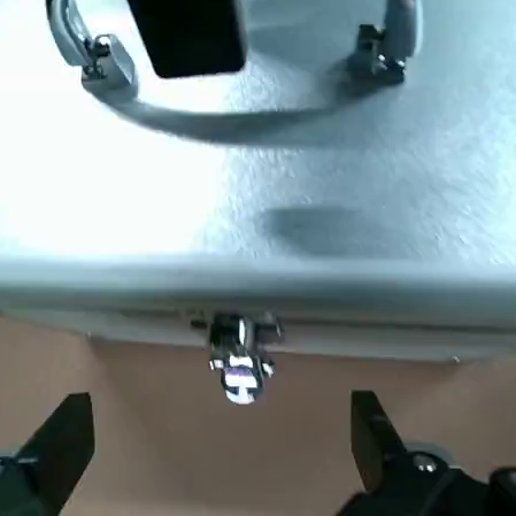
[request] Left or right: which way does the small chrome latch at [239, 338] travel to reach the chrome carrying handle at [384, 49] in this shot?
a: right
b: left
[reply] a: right
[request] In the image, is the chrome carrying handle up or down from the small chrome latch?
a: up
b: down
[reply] a: up
